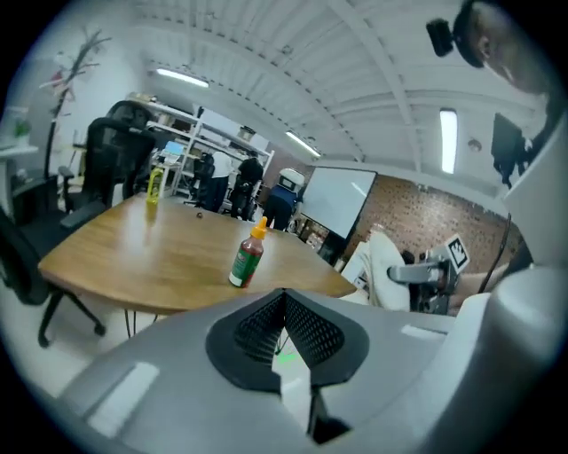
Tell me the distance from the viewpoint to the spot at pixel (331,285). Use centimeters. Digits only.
51.4
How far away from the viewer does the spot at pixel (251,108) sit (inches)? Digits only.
112.1
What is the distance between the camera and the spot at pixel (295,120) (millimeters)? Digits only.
3007
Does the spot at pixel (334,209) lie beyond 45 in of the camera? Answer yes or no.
Yes.
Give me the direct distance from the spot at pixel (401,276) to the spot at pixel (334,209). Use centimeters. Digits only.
164.0
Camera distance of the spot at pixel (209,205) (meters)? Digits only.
2.308
